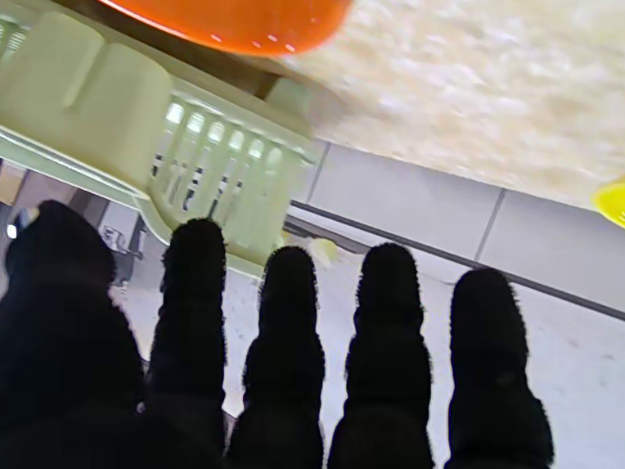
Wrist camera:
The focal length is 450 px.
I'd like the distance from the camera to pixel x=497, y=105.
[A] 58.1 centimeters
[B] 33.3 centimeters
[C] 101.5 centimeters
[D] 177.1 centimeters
B
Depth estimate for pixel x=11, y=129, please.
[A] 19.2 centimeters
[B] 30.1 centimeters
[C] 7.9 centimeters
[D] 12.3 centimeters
B
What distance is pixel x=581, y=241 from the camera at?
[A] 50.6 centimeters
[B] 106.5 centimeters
A
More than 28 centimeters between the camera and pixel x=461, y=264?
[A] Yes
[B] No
A
